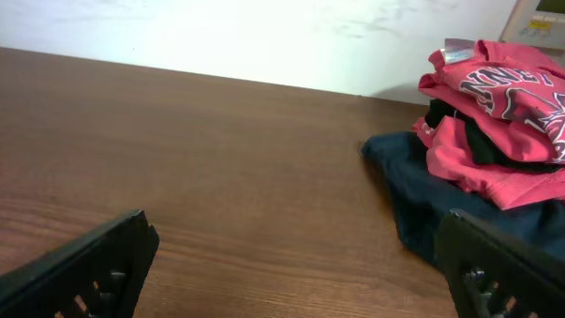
Which way should the camera pan to push the navy garment seen at column 554, row 227 out of the frame as quickly as possible: left or right?
a: right
b: left
-> b
Swinging the camera right or left would put the cloth seen at column 516, row 188 farther from the centre of view. Which is it?
a: right
b: left
-> b
